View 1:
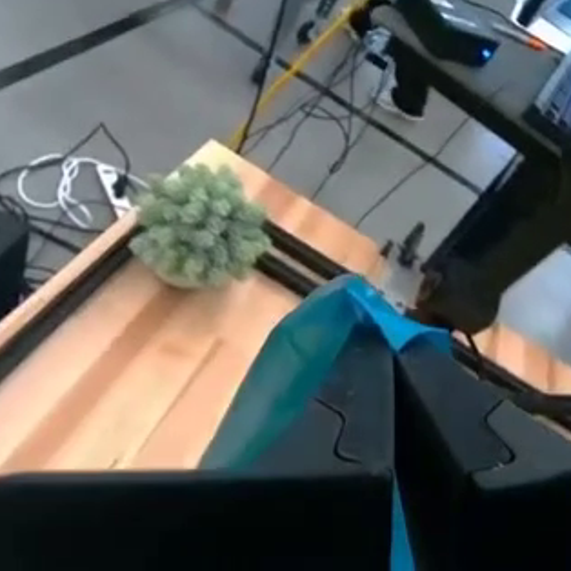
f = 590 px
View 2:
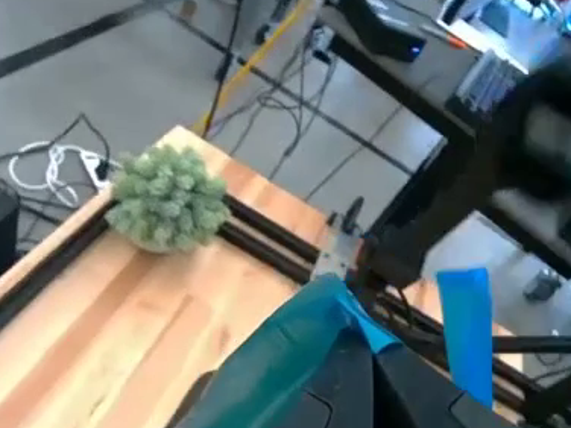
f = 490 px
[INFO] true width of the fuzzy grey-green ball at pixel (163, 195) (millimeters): 139
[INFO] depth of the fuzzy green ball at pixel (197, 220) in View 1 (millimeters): 618
